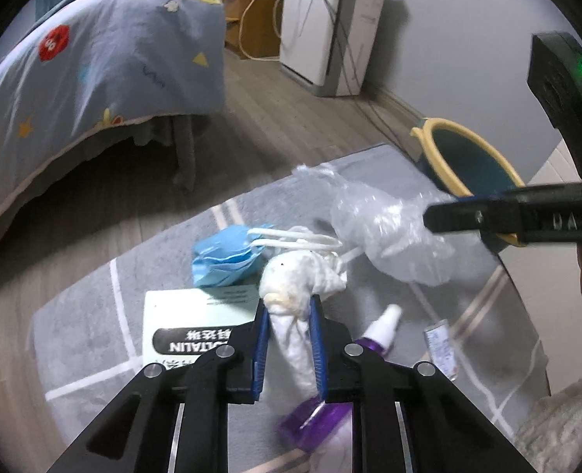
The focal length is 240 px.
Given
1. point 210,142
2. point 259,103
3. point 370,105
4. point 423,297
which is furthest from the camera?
point 370,105

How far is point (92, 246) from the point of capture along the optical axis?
0.426 metres

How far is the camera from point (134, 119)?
328 mm

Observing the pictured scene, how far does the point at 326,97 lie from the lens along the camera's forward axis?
2.830 feet

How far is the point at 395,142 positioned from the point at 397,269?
0.745m

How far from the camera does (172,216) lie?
0.489m

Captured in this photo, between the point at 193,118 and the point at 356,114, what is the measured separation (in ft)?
1.937

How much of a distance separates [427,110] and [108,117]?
976 millimetres

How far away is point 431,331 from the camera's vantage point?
0.176 m

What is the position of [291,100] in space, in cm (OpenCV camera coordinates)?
(0.3, -52.3, 81.6)

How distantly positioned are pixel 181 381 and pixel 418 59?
1041 mm

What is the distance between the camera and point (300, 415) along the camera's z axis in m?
0.119

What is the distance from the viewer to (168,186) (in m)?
0.535

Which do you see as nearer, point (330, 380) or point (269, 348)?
point (330, 380)

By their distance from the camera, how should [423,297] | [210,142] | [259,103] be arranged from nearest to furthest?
[423,297] < [210,142] < [259,103]

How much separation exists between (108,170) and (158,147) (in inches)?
6.95

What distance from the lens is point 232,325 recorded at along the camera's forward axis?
0.152 m

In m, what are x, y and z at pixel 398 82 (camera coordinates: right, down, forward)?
(0.435, -0.634, 0.760)

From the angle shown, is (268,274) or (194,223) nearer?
(268,274)

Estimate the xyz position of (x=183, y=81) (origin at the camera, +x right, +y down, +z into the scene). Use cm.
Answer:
(-19.9, -29.1, 34.6)

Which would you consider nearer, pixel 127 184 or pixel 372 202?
pixel 372 202

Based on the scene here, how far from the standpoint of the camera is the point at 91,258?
410 millimetres

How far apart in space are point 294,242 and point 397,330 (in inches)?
4.78
